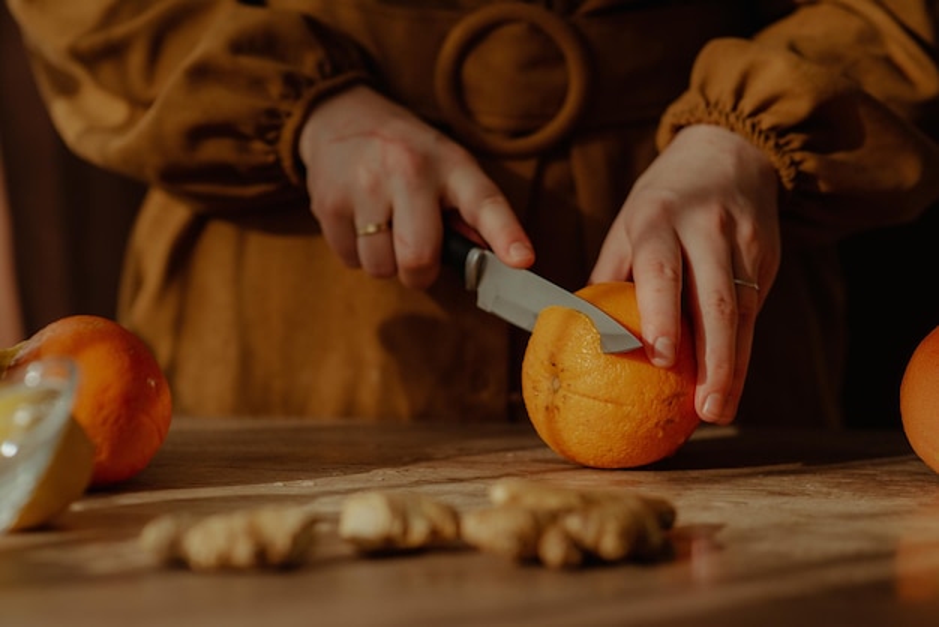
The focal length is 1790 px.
Query: Please determine whether the orange at (606,387) is closer to the camera than the ginger root at (569,524). Write 1 for yes and 0 for no.
Result: 0
Query: What distance is point (233,177) from the camera at?
Result: 103.6 centimeters.
Query: How far is it from the knife at (524,293) over to the ginger root at (569,524)?
Result: 25.4 centimeters.
Query: I want to know how far the orange at (606,387) is from point (204,360).
Result: 39.8 centimeters.
Query: Please determine how far apart point (587,165) and point (233,177) are.
Result: 20.8 centimeters.
Query: Guess how far the knife is from the lens.
Result: 87.7 centimeters.
Query: From the camera, how far is point (587,165)?
Result: 105.9 centimeters.
Query: How far from the camera would you say point (204,360) is?
Result: 112.1 centimeters.
